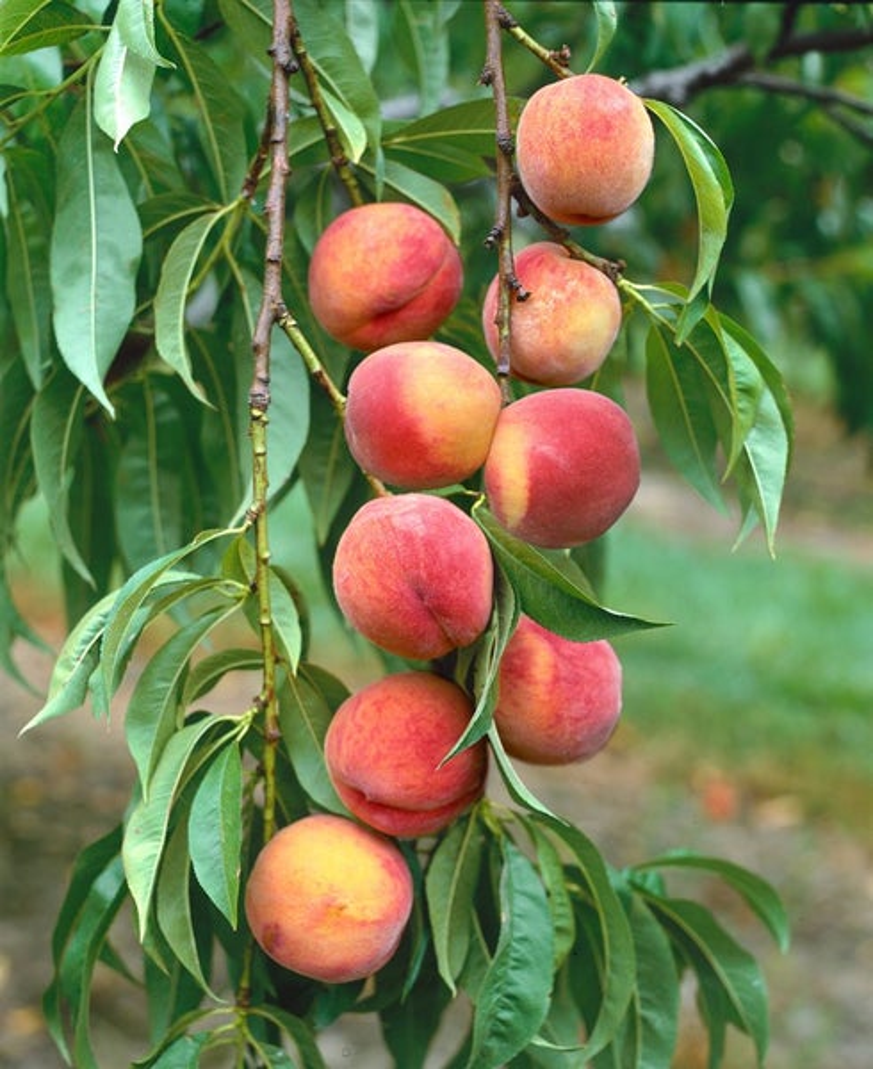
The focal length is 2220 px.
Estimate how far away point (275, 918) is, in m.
0.947
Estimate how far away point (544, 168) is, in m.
0.924
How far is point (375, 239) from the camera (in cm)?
100.3
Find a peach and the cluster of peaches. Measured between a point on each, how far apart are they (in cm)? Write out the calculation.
Peach: at (328, 898), depth: about 93.6 cm
Cluster of peaches: at (439, 546), depth: about 88.1 cm
Gap across the image: about 15.6 cm
Depth gap = 93.6 - 88.1 = 5.5 cm
Distance = sqrt(gap across the image^2 + depth gap^2) = sqrt(15.6^2 + 5.5^2) = 16.5 cm
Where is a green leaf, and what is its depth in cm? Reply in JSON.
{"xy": [93, 253], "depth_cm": 101.1}
